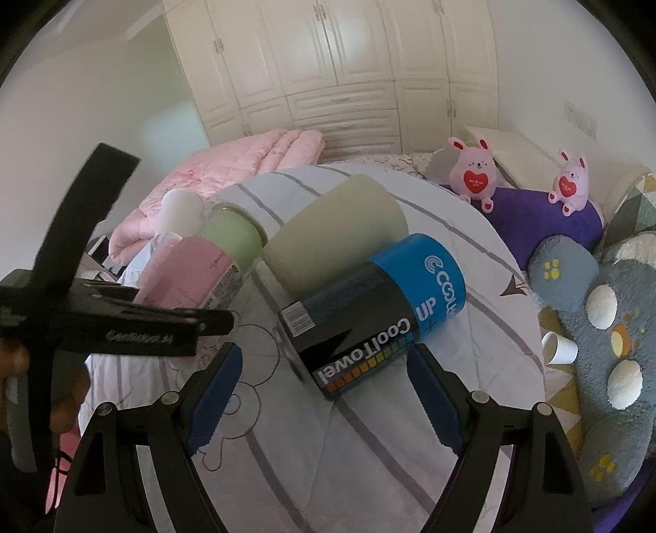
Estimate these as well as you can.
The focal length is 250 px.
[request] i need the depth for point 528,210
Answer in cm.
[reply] 43.8 cm
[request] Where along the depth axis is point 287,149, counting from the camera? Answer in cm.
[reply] 115.3 cm
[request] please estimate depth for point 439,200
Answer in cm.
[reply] 26.9 cm
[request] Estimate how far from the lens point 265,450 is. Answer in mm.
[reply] 135 mm
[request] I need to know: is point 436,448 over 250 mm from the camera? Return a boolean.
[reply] false
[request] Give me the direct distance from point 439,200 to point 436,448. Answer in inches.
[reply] 10.2 in
